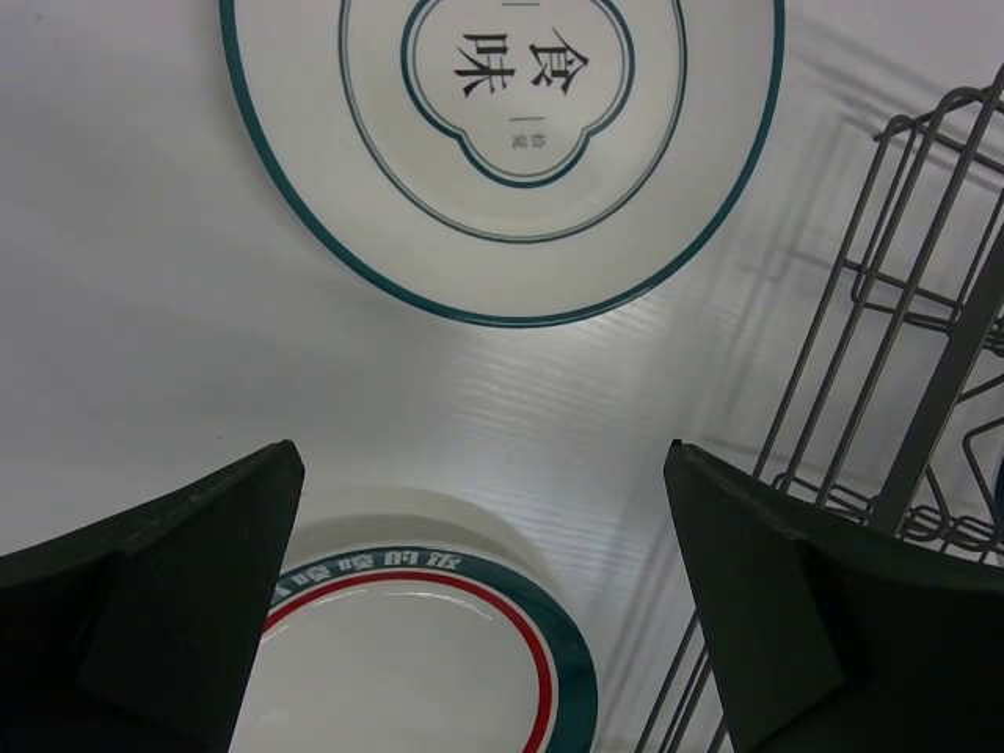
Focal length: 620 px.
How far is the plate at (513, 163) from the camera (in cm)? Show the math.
Real size ≈ 18.3 cm
Edges: (265, 163), (753, 163)
Apparent size = 753 − 265 = 488 px
Distance from the camera = focal length × real size ÷ apparent size = 620 × 18.3 ÷ 488 = 23.2 cm
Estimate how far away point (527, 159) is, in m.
0.237
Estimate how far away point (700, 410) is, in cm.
28.5
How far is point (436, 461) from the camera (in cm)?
26.3
